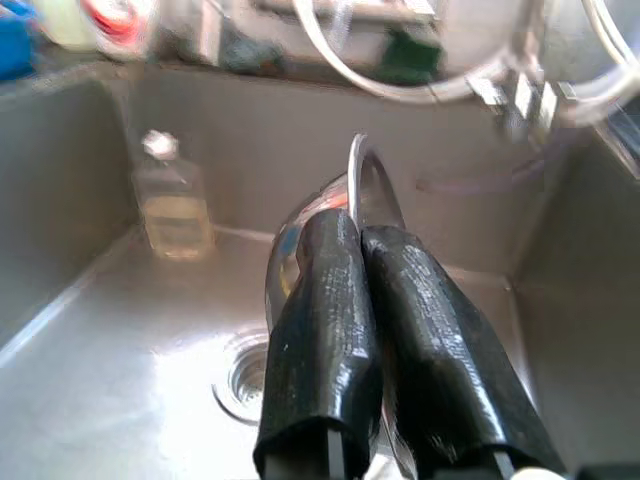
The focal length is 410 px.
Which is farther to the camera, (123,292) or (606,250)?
(123,292)

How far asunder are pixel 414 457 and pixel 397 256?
0.033m

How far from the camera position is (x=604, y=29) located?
1.102 feet

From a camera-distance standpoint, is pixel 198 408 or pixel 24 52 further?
pixel 24 52

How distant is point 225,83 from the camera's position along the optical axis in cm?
45.2

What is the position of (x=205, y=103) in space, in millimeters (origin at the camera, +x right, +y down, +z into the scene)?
(-137, -153, 466)

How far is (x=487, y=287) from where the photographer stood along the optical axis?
19.11 inches

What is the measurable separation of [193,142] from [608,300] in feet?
1.501

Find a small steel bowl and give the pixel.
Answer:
(376, 180)

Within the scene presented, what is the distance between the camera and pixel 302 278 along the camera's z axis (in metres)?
0.070

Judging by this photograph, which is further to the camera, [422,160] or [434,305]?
[422,160]

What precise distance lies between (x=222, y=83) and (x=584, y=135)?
373 millimetres

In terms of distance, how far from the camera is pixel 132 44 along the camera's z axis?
1.456ft

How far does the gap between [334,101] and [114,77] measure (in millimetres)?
250

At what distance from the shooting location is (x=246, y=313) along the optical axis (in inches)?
18.54

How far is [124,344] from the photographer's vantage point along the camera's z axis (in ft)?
1.359

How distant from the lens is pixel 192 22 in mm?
435

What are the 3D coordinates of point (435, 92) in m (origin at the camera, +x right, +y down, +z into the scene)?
(0.110, -0.138, 0.388)
